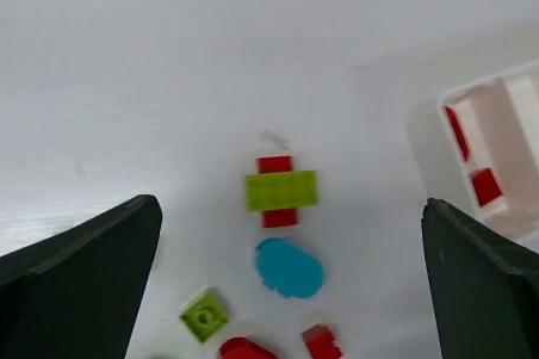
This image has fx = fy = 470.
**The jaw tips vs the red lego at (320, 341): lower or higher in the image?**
higher

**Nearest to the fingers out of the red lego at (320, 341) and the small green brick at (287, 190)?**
small green brick

